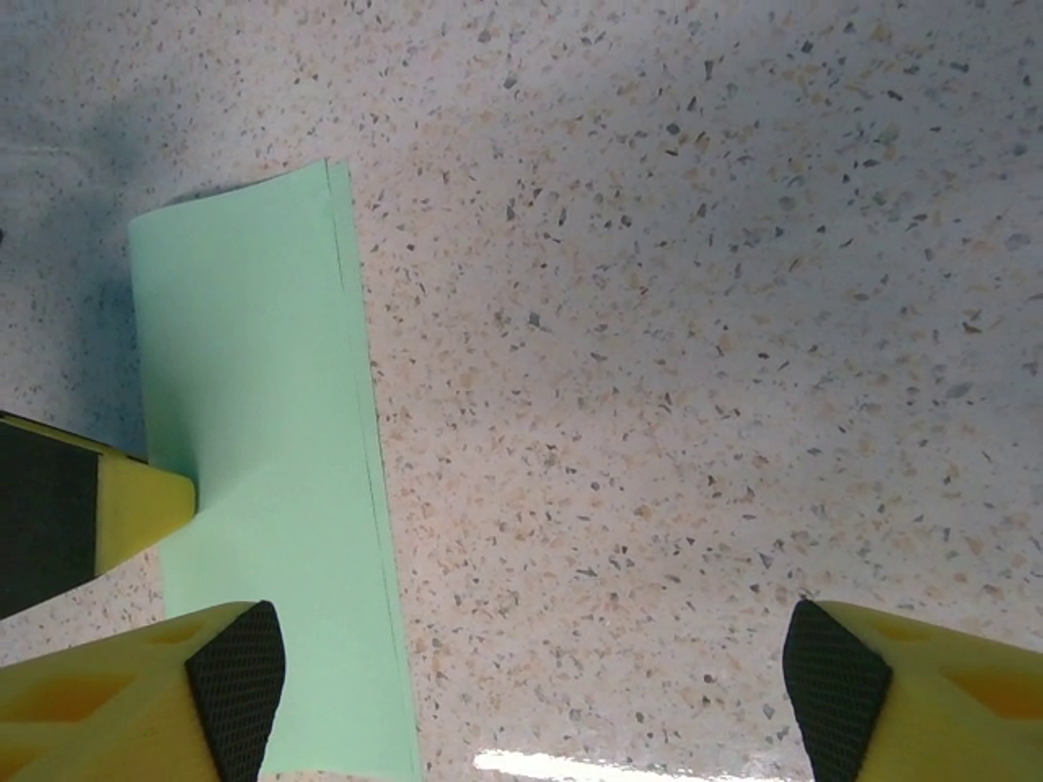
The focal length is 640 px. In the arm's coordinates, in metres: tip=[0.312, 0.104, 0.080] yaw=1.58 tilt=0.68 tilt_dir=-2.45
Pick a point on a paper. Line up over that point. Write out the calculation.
Paper: at (261, 458)
Spot straight below the gripper: (665, 549)
Offset right in the picture ≈ -0.142 m
Offset up in the picture ≈ 0.020 m
Picture right, in the arm's axes = (cos(yaw), sin(yaw)) = (cos(1.58), sin(1.58)) = (-0.009, 1.000)
Picture up, in the arm's axes = (-sin(yaw), cos(yaw)) = (-1.000, -0.009)
Move = offset right · picture right + offset up · picture up = -0.142 · (-0.009, 1.000) + 0.020 · (-1.000, -0.009) = (-0.019, -0.142) m
Goal = tip + move = (0.312, 0.104) + (-0.019, -0.142) = (0.293, -0.038) m
Distance to move = √((-0.019)² + (-0.142)²) = 0.143 m
Lined up to begin with (within 0.02 m)? 0.143 ≥ 0.02, so no
